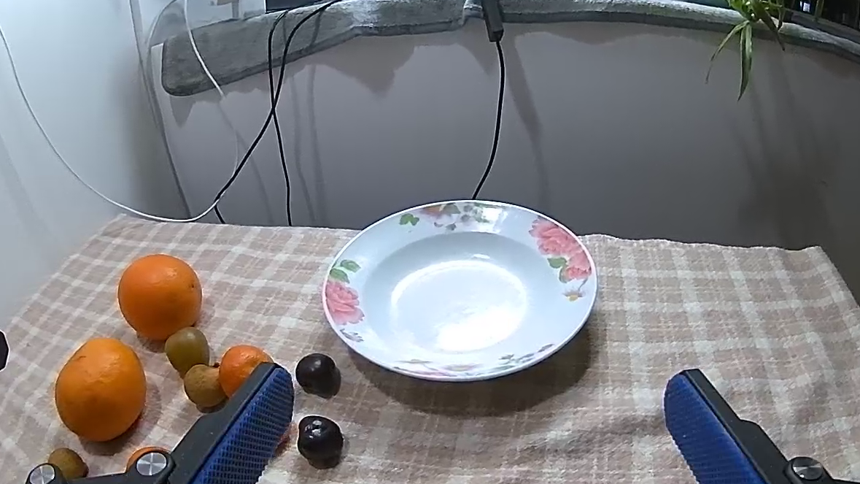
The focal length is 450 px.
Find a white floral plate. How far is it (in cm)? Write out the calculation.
Location: (466, 290)
Endpoints: (322, 291), (596, 291)
Size in the image = 596 - 322 = 274 px
True size: about 17.3 cm
Depth = focal length * true size / size in the image = 450 * 17.3 / 274 = 28.4 cm
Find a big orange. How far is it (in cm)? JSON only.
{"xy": [158, 293], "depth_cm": 25.7}
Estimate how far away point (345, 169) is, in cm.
53.2
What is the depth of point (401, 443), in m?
0.22
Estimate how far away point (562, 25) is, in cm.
40.5
